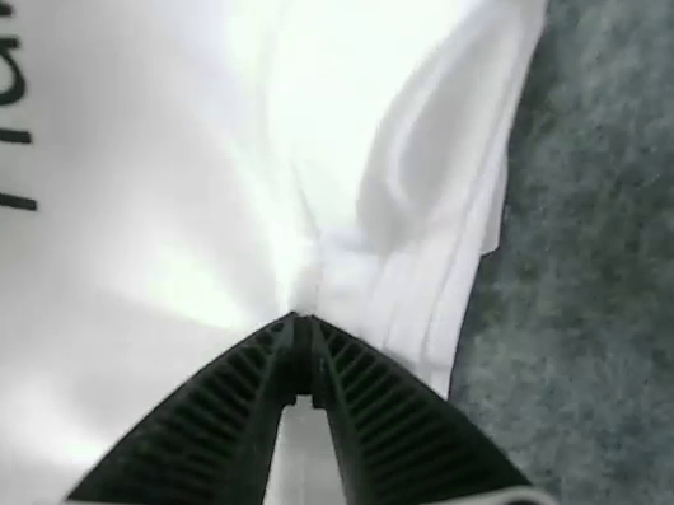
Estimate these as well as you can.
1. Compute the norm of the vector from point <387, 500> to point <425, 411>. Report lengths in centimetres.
About 2.0 cm, straight-line.
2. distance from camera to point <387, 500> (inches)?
Approximately 3.2 in.
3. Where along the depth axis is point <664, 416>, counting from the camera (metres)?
Looks like 0.136 m.
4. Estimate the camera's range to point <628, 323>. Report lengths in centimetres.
That's 12.5 cm.
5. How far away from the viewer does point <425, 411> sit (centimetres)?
9.9 cm or so.
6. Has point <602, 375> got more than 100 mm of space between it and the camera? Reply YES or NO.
YES
